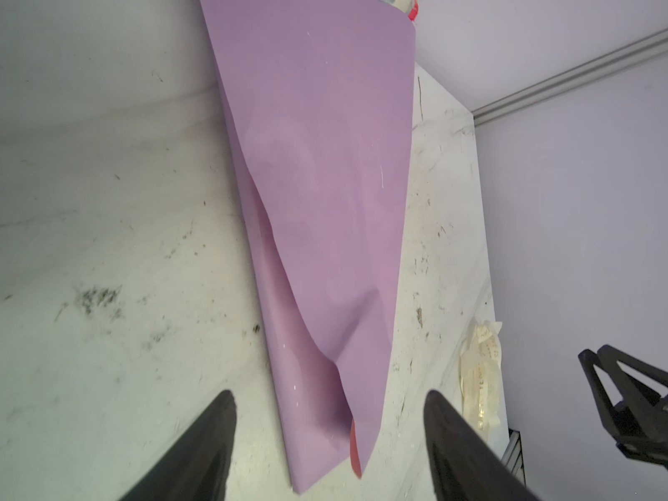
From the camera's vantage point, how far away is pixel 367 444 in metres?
0.224

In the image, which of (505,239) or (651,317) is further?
(505,239)

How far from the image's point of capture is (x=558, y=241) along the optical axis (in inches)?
24.35

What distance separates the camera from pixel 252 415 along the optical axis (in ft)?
0.693

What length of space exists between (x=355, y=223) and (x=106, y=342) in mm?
195

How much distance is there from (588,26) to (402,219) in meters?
0.481

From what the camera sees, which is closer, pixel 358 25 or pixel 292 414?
pixel 292 414

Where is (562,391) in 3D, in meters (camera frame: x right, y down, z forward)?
(0.502, 0.290, 0.625)

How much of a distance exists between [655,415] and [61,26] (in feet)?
1.764

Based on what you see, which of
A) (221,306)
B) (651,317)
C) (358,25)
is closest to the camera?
(221,306)

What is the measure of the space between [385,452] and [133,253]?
1.020 feet

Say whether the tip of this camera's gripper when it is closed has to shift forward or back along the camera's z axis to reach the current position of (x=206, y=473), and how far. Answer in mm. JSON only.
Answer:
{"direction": "back", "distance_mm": 24}

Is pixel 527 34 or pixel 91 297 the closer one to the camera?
pixel 91 297

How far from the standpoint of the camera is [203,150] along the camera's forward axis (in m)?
0.201

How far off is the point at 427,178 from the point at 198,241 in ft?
1.230

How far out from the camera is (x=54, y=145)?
0.479 feet

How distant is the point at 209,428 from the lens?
74mm

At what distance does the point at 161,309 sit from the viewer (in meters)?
0.174

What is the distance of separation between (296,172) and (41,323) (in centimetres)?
16.1

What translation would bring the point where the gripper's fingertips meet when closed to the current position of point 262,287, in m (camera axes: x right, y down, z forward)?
(-0.050, -0.025, 0.107)

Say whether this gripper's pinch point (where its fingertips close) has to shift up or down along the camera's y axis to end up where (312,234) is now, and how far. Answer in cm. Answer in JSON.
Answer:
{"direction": "up", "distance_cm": 6.1}

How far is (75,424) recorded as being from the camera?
0.143 m

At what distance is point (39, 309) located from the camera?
0.450 ft

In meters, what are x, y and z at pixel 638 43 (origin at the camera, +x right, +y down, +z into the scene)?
(0.550, -0.349, 0.507)

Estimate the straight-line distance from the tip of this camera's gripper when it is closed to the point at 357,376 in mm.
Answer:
126

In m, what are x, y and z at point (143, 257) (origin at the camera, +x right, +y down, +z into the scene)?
(-0.114, 0.004, 0.170)

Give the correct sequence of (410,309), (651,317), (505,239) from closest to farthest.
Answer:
(410,309) → (651,317) → (505,239)
